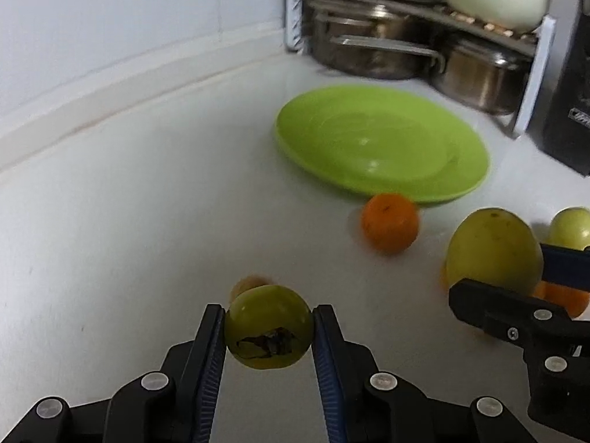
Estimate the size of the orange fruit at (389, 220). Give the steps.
True size ~ 4.1 cm
Endpoints: (389, 193), (389, 254)
Size in pixels = 254 - 193 = 61 px
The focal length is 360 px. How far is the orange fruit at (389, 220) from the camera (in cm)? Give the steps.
Distance from the camera = focal length * true size / size in pixels = 360 * 4.1 / 61 = 24.2 cm
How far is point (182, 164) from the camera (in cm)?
32.9
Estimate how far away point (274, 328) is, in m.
0.10
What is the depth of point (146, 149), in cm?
35.3
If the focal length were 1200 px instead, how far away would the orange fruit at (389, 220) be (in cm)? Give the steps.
Distance from the camera = focal length * true size / size in pixels = 1200 * 4.1 / 61 = 80.7 cm
